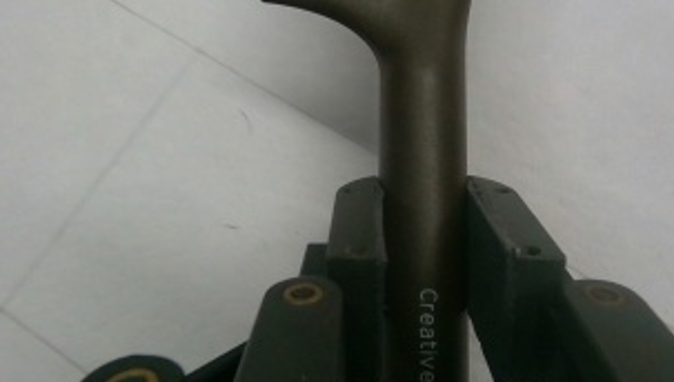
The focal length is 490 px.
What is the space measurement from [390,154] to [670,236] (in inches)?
3.62

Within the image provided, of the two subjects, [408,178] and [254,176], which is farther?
[254,176]

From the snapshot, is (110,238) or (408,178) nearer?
(408,178)

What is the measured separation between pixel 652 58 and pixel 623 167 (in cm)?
3.6

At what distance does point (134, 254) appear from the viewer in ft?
0.462

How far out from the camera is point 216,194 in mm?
142

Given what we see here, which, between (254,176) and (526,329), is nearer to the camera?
(526,329)

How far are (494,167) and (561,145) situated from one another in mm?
21

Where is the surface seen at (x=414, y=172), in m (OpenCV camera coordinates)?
(0.014, -0.003, 0.087)

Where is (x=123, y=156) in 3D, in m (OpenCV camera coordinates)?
(-0.062, -0.010, 0.148)

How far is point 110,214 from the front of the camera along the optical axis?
0.474 ft

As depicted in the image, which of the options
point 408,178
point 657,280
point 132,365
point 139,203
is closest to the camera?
point 132,365

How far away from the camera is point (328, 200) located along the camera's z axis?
13.8 centimetres

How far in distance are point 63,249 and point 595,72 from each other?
0.163 m

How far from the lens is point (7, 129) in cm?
15.4

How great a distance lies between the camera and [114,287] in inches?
5.49

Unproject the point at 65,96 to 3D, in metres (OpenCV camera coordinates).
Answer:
(-0.082, -0.029, 0.154)

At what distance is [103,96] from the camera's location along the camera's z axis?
0.502 feet

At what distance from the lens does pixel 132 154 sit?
148mm

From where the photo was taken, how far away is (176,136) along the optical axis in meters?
0.148

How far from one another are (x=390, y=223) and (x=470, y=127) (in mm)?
63

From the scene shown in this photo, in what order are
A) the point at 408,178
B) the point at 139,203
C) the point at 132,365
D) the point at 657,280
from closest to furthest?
the point at 132,365
the point at 408,178
the point at 657,280
the point at 139,203

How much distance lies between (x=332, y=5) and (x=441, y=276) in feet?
0.177
